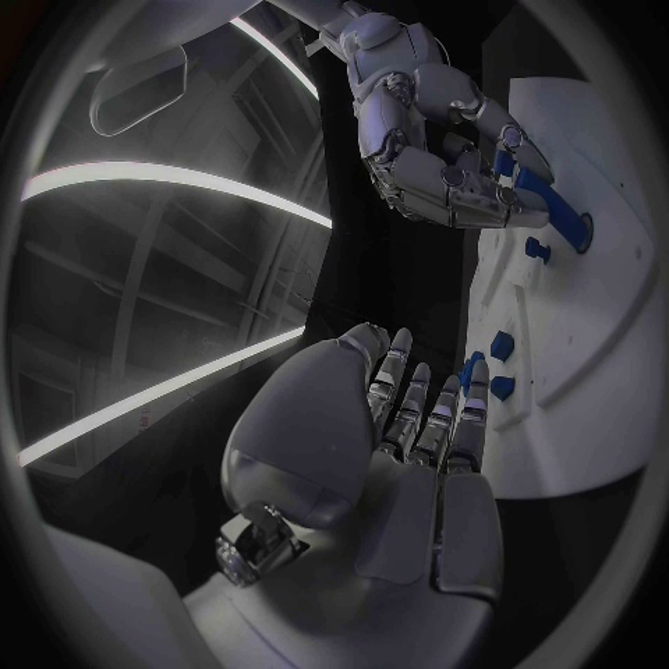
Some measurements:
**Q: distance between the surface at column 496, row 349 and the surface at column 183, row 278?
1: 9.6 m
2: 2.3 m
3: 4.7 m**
2

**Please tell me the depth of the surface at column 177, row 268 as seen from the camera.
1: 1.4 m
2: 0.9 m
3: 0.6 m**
1

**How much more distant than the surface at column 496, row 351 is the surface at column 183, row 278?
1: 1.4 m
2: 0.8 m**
1

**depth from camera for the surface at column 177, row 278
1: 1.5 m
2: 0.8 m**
1

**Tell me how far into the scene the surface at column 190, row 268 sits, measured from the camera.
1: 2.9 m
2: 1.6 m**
2

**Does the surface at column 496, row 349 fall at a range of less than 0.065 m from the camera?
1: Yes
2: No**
2

